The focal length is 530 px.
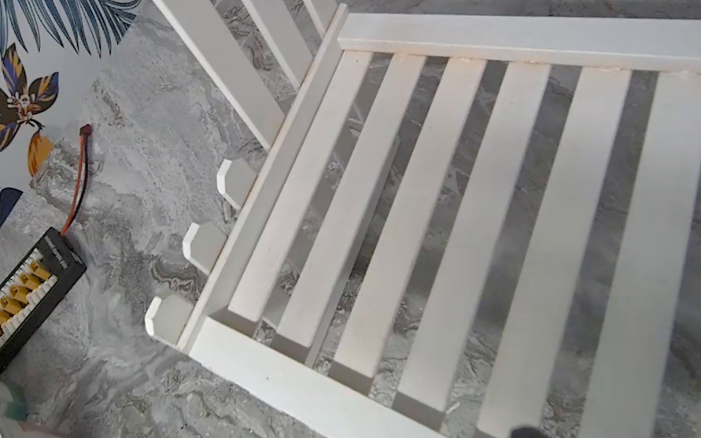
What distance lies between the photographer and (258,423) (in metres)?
0.382

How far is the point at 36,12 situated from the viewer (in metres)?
0.576

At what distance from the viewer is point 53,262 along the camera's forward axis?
485mm

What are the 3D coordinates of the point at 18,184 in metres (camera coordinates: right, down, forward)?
(-0.427, -0.039, 0.612)

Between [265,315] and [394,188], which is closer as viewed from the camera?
[265,315]

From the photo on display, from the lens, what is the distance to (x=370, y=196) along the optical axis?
278mm

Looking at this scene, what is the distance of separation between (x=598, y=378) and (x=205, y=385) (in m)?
0.281

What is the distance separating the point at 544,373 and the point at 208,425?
0.260 metres

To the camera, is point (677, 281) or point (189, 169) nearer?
point (677, 281)

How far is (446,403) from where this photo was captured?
227mm

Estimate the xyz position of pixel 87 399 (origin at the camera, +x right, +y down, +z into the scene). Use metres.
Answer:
(-0.224, 0.142, 0.429)

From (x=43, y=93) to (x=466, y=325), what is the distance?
1.995 ft

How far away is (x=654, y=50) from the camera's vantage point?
10.15 inches

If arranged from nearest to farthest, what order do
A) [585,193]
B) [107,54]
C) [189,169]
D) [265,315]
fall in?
[585,193]
[265,315]
[189,169]
[107,54]

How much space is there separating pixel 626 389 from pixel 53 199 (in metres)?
0.545

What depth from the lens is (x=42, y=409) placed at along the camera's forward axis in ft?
1.435

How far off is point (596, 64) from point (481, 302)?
12.0 centimetres

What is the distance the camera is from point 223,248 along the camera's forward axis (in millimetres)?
267

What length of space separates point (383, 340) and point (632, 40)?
17.1 centimetres

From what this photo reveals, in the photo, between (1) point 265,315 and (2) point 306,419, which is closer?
(2) point 306,419

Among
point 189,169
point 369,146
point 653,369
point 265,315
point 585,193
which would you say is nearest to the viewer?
point 653,369

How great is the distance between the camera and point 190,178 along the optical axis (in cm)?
49.8

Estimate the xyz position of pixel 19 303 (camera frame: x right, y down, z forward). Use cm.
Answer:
(-32.3, 7.8, 47.4)
